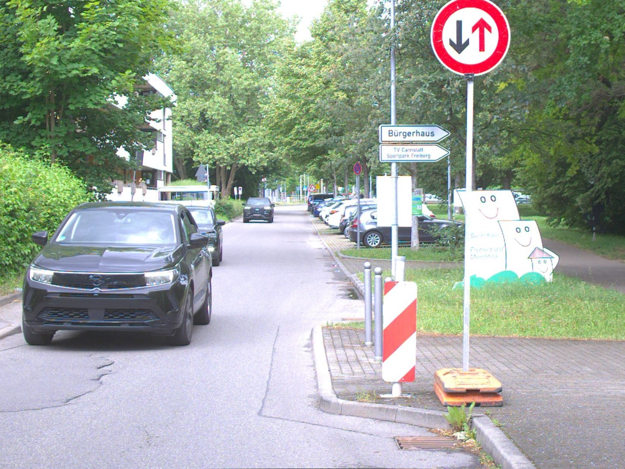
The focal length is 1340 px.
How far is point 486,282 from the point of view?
23309 mm

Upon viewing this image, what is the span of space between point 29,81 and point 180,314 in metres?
18.8

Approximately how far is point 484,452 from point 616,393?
8.57 feet

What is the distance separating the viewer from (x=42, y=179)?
26856mm

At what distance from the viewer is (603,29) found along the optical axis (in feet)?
83.8

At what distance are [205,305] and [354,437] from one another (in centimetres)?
655

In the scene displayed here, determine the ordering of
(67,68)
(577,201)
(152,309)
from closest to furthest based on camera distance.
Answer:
1. (152,309)
2. (67,68)
3. (577,201)

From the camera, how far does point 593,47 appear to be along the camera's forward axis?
24.7 meters

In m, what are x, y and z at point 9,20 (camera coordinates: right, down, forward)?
(-7.10, -4.99, 31.39)

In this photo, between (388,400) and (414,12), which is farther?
(414,12)

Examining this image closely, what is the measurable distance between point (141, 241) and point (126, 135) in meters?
16.3

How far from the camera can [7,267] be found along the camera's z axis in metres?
22.8

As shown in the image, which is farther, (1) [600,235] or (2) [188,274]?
(1) [600,235]

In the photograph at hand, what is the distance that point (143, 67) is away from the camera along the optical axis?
34364mm

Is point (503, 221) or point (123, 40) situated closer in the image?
point (503, 221)

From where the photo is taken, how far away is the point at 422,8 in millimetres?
27328

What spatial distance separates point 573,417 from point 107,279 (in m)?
6.84

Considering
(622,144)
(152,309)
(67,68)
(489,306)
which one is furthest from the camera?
(622,144)

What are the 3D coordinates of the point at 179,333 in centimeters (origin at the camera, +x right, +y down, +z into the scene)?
(-150, 110, 1511)

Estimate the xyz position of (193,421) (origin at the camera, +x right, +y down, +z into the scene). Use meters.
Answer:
(-0.86, 1.35, 9.75)

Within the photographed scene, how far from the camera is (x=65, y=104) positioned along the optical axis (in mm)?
32815

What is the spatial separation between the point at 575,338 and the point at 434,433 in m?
7.45

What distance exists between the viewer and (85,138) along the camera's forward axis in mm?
33606
